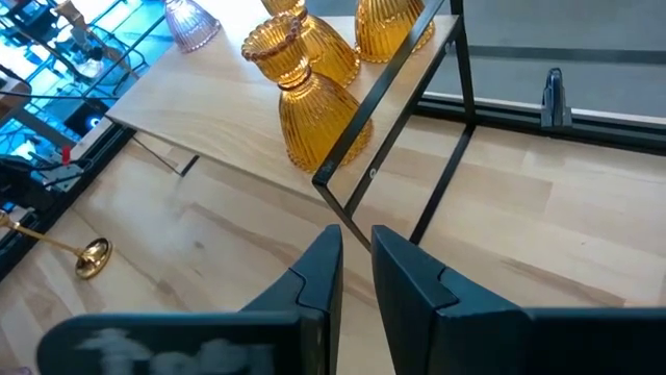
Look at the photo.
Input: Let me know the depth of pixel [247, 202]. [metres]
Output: 0.464 metres.
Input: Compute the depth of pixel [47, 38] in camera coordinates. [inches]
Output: 132.4 inches.
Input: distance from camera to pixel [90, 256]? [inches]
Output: 20.2 inches.
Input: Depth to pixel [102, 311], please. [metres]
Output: 0.456 metres.
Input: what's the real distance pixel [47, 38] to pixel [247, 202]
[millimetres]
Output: 4259 millimetres.
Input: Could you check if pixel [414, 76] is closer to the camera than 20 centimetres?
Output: No.
